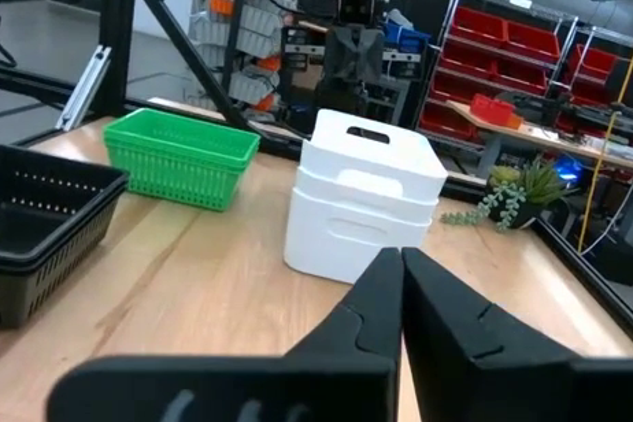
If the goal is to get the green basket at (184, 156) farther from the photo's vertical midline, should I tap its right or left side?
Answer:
Right.
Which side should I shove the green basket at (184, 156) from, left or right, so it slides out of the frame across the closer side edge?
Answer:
Right.
